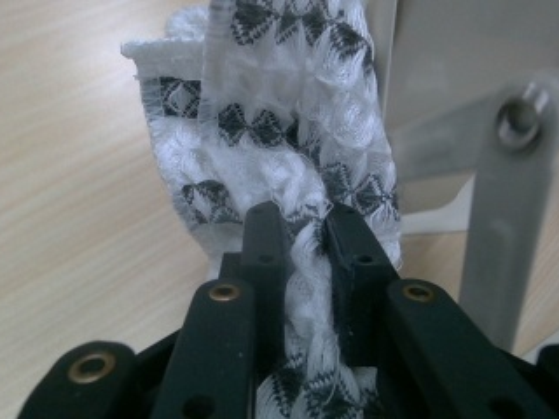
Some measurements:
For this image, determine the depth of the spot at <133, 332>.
7.0 inches from the camera.
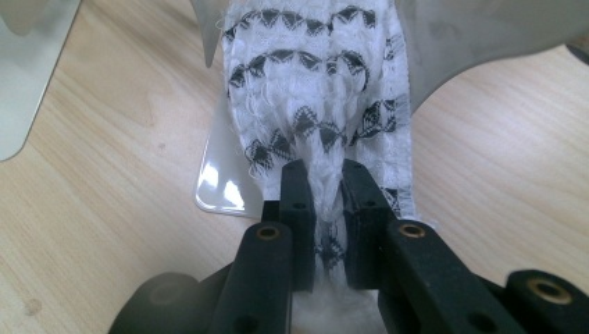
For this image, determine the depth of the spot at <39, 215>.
5.5 inches from the camera.
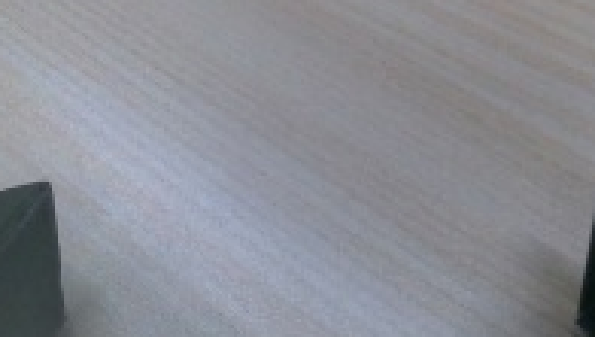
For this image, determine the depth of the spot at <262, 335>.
4.0 inches from the camera.
